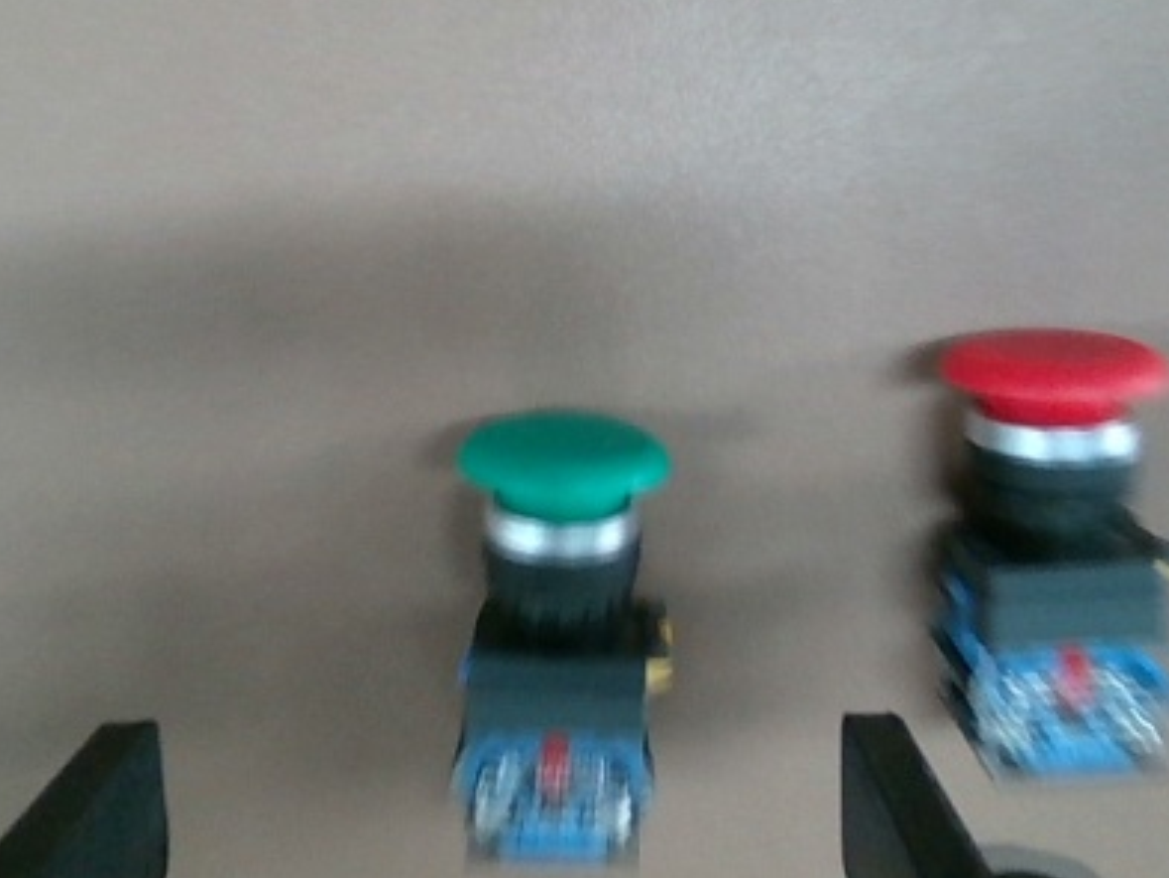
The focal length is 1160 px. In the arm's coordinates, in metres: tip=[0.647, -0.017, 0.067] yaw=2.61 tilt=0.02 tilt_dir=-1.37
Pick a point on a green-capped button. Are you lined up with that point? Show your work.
Green-capped button: at (542, 462)
Spot straight below the gripper: (519, 621)
Offset right in the image ≈ 0.005 m
Offset up in the image ≈ 0.029 m
Image right, in the arm's axes = (cos(yaw), sin(yaw)) = (cos(2.61), sin(2.61)) = (-0.862, 0.507)
Image up, in the arm's axes = (-sin(yaw), cos(yaw)) = (-0.507, -0.862)
Move = offset right * image right + offset up * image up = 0.005 * (-0.862, 0.507) + 0.029 * (-0.507, -0.862) = (-0.019, -0.022) m
Target = tip + move = (0.647, -0.017) + (-0.019, -0.022) = (0.628, -0.039) m
Distance to move = sqrt((-0.019)^2 + (-0.022)^2) = 0.029 m
Lined up (within 0.02 m)? 0.029 >= 0.02, so no
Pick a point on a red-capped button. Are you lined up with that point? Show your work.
Red-capped button: at (1024, 373)
Spot straight below the gripper: (519, 621)
Offset right in the image ≈ 0.089 m
Offset up in the image ≈ 0.044 m
Image right, in the arm's axes = (cos(yaw), sin(yaw)) = (cos(2.61), sin(2.61)) = (-0.862, 0.507)
Image up, in the arm's axes = (-sin(yaw), cos(yaw)) = (-0.507, -0.862)
Move = offset right * image right + offset up * image up = 0.089 * (-0.862, 0.507) + 0.044 * (-0.507, -0.862) = (-0.099, 0.007) m
Target = tip + move = (0.647, -0.017) + (-0.099, 0.007) = (0.548, -0.010) m
Distance to move = sqrt((-0.099)^2 + 0.007^2) = 0.099 m
Lined up (within 0.02 m)? 0.099 >= 0.02, so no
